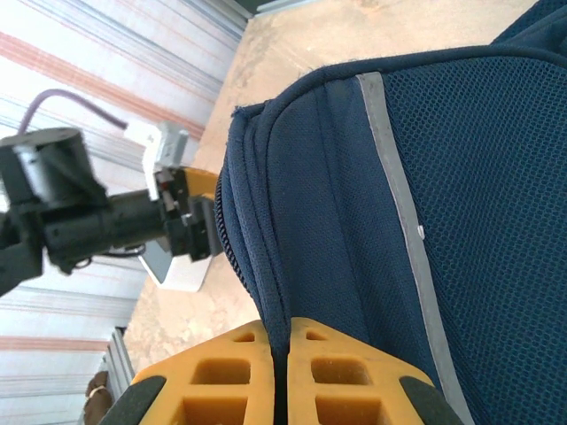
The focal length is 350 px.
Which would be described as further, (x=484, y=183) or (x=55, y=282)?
(x=55, y=282)

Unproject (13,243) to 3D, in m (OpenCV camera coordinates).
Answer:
(-0.225, 0.026, 0.284)

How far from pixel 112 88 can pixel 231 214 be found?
62.1cm

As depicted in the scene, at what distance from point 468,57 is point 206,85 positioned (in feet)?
2.015

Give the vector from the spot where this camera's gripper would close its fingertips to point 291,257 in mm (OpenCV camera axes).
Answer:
(1, -20, 24)

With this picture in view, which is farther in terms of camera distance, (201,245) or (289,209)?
(201,245)

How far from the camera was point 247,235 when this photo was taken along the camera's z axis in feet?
0.282

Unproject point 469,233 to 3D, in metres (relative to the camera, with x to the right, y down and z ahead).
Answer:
(0.073, 0.009, 0.137)

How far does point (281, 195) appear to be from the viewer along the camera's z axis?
0.117 metres

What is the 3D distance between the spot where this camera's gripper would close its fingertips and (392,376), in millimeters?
36

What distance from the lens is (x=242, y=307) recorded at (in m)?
0.452

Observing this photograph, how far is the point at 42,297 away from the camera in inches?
25.71

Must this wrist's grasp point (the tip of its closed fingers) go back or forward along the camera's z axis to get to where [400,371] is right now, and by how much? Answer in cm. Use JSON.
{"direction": "back", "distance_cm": 2.9}

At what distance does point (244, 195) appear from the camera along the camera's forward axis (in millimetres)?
89

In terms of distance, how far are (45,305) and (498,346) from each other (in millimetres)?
771

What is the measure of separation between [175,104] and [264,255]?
0.653 m

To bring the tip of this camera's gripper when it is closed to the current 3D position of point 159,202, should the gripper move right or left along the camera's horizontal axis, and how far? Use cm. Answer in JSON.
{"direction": "left", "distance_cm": 12.2}

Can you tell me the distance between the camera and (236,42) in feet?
2.248

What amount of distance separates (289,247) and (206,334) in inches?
17.00

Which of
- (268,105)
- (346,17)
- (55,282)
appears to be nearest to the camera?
(268,105)

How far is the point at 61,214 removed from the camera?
0.300m

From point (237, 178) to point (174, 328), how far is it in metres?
0.557

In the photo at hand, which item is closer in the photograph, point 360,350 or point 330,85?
point 360,350

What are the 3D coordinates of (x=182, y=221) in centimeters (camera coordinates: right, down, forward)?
(-9.5, 0.9, 32.0)

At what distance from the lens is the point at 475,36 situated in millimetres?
302

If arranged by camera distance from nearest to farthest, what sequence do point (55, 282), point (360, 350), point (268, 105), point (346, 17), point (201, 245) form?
point (360, 350)
point (268, 105)
point (201, 245)
point (346, 17)
point (55, 282)

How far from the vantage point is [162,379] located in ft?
0.205
